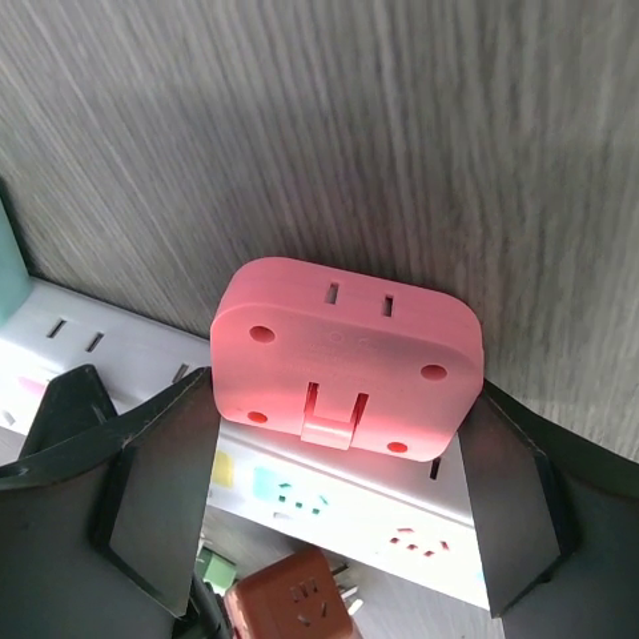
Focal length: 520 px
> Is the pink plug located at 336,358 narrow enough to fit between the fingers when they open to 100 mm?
yes
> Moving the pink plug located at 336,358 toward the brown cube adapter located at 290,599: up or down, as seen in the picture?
down
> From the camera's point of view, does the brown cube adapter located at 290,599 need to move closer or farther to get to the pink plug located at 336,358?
closer
